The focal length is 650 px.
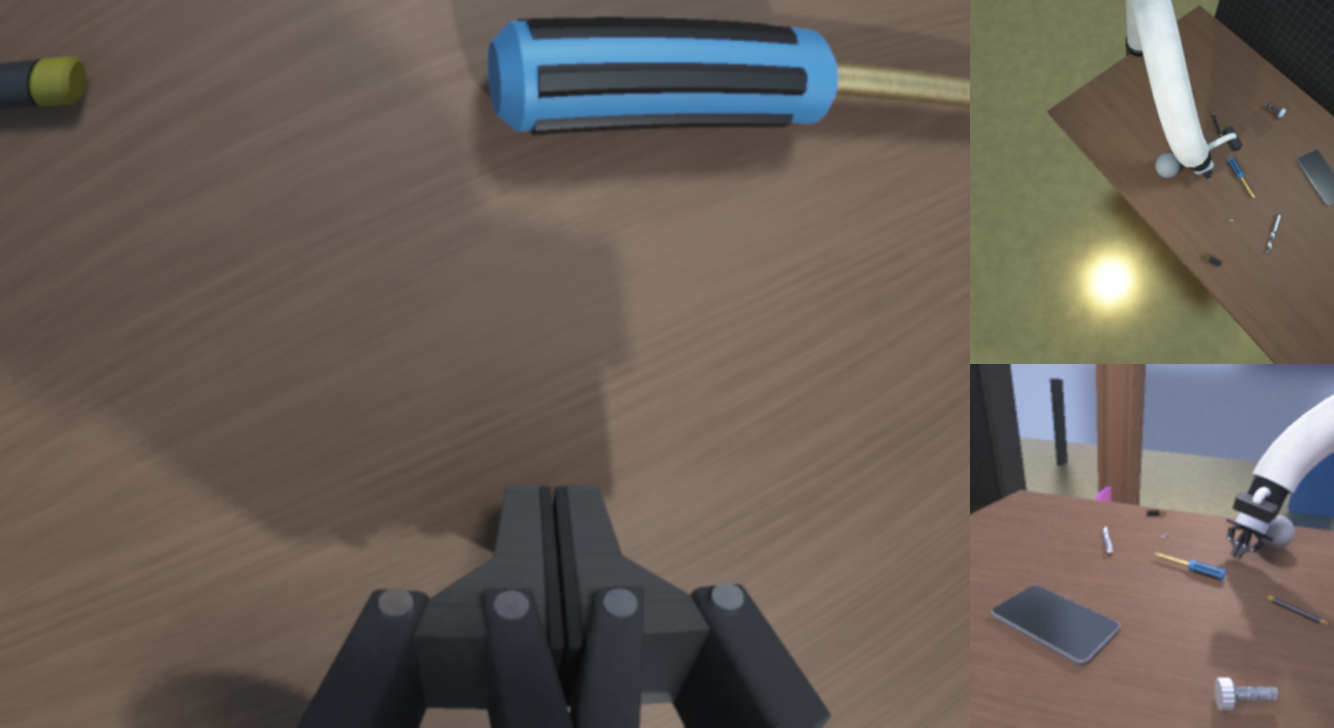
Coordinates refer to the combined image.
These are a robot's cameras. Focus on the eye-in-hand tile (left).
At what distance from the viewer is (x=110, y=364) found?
4.07 inches

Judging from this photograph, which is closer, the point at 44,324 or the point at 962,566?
the point at 44,324

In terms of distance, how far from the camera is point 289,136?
0.102 meters

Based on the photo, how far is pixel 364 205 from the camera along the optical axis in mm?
105

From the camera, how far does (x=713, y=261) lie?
0.114 m

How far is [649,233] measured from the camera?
112 mm

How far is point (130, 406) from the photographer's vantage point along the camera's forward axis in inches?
4.13

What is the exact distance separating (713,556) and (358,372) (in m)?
0.080

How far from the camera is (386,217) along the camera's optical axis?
0.347 ft

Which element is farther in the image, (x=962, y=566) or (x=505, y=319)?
(x=962, y=566)

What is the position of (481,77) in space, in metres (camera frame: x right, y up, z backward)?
(-0.001, 0.049, -0.104)

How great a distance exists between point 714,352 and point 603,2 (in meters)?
0.069

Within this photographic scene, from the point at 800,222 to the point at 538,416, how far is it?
0.211 ft

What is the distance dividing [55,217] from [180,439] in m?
0.047

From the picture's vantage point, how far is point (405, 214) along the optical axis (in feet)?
0.348

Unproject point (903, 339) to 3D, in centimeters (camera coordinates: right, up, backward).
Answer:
(9.2, 0.5, -12.2)
